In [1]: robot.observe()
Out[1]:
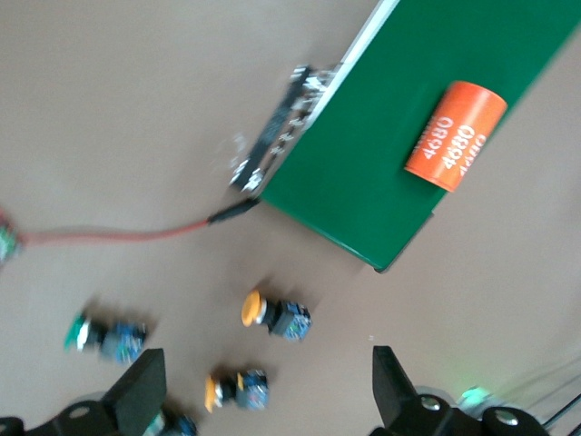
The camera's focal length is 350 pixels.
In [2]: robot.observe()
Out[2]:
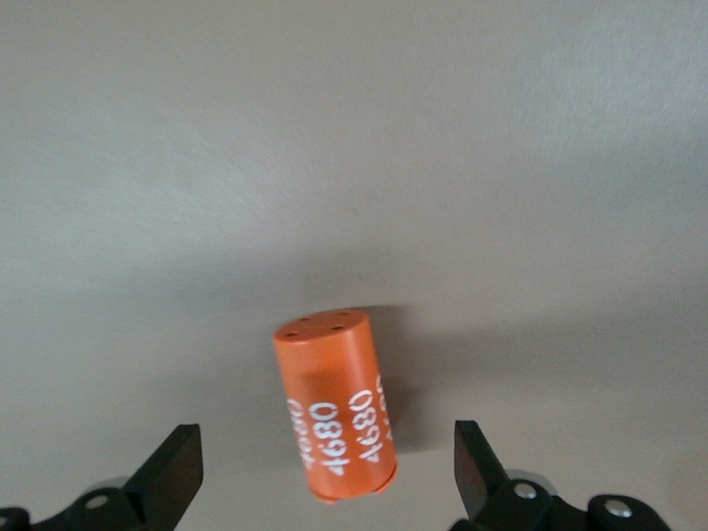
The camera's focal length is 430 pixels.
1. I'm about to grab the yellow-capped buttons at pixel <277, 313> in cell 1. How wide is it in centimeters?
4.3
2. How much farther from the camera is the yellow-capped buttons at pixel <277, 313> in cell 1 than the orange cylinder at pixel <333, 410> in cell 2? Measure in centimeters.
22.4
